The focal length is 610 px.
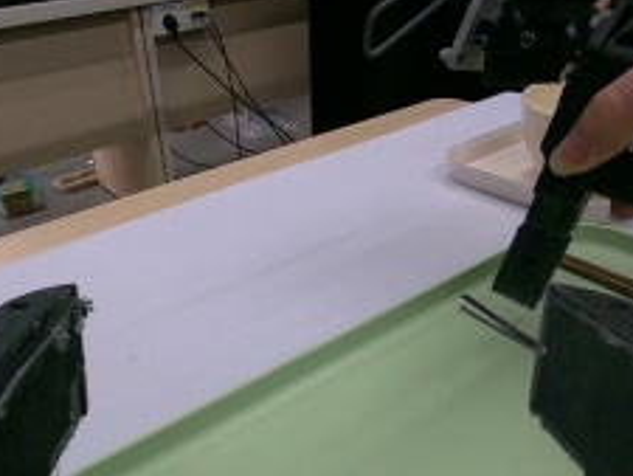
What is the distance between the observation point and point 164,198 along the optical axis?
563 millimetres

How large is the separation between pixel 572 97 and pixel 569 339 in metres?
0.196

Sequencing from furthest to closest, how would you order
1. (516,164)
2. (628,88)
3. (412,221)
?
1. (516,164)
2. (412,221)
3. (628,88)

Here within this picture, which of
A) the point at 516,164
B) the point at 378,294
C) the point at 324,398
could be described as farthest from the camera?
the point at 516,164

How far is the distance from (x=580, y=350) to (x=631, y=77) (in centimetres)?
18.6

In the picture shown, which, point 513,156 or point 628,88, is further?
point 513,156

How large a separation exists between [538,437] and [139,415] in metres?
0.182

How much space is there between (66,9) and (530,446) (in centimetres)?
153.6

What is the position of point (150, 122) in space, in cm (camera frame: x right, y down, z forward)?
(-49.2, -33.8, 178.5)

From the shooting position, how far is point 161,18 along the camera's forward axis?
168.1cm

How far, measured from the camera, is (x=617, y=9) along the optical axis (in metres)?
0.259

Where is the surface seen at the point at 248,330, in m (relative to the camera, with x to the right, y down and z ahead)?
(-0.039, 0.053, 0.343)

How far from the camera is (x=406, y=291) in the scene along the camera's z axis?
376mm

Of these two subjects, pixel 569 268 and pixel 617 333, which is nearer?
pixel 617 333

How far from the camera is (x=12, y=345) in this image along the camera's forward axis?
7.5 cm

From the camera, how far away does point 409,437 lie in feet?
0.879

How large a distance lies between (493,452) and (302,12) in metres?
1.867

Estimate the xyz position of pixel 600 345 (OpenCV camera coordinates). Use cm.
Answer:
(3.9, 1.5, 8.6)

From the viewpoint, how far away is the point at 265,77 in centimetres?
195.8

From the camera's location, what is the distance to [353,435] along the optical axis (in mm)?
270

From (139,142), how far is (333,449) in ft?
5.611

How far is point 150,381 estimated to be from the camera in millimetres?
305
